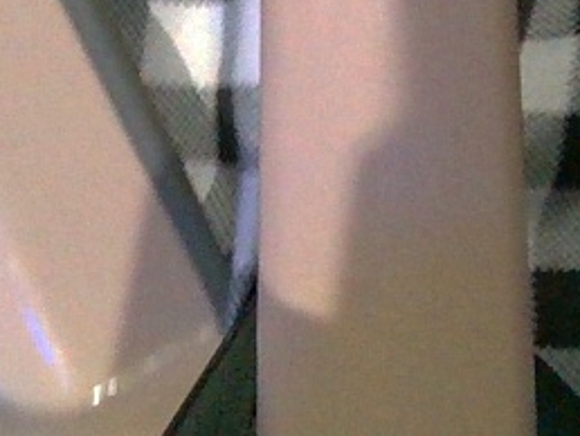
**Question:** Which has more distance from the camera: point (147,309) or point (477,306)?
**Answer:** It's point (147,309).

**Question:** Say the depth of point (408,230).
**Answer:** Roughly 7.5cm.

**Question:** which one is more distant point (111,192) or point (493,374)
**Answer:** Point (111,192) is deeper.

